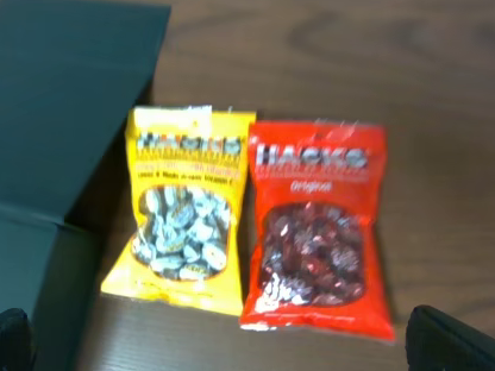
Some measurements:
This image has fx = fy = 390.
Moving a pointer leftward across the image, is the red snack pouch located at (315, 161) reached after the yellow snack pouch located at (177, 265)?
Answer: no
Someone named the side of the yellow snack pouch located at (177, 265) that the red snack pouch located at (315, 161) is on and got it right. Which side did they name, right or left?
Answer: right
